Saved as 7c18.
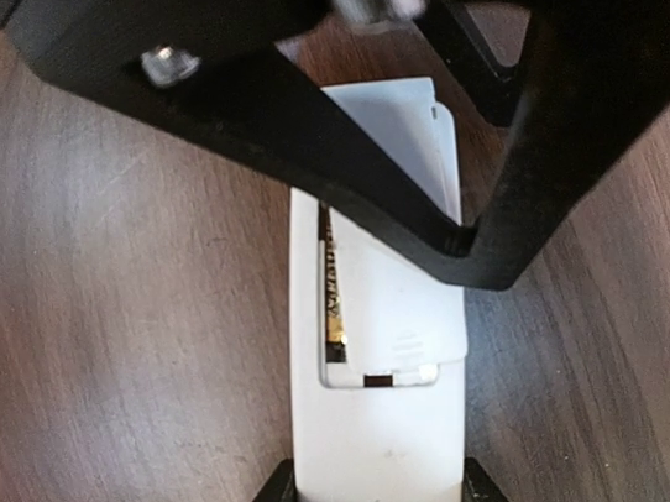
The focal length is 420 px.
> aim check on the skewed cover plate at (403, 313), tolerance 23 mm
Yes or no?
No
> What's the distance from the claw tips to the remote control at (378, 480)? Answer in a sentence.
Distance from the claw tips to the remote control at (378, 480) is estimated at 19 mm.
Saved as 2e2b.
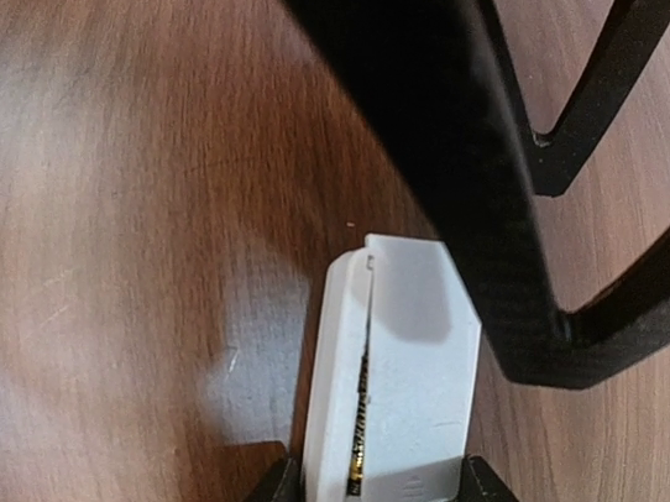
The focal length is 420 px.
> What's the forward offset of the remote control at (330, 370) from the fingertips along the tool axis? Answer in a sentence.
The along-axis distance from the fingertips to the remote control at (330, 370) works out to 6 mm.
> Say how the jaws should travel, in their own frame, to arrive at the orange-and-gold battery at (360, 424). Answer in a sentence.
The arm brings its fingertips to the orange-and-gold battery at (360, 424) by translating the gripper 4 mm to the left, 21 mm up and 1 mm back.
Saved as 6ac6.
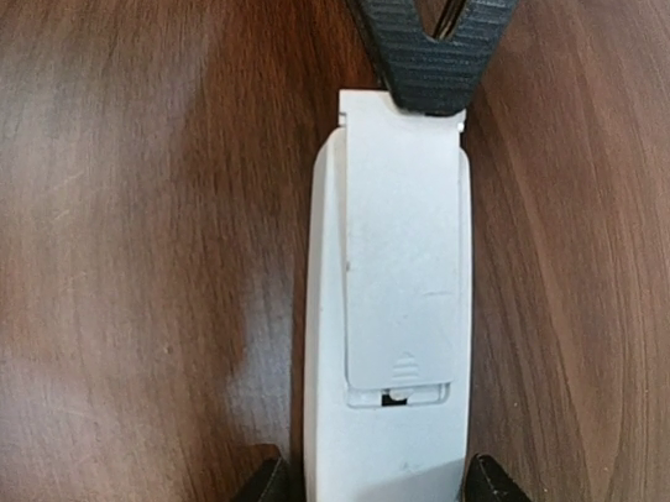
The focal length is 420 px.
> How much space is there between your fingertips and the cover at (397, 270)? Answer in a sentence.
The Euclidean distance from the gripper fingertips to the cover at (397, 270) is 52 mm.
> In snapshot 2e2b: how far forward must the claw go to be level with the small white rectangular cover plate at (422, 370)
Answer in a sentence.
The axial distance from the jaws to the small white rectangular cover plate at (422, 370) is 8 mm.
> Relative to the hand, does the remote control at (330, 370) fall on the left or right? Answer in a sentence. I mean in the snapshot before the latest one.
The remote control at (330, 370) is positioned to the gripper's left.
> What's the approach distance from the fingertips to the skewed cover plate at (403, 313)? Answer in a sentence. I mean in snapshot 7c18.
Only counting the approach direction, the skewed cover plate at (403, 313) is forward of the fingertip plane by 5 mm.
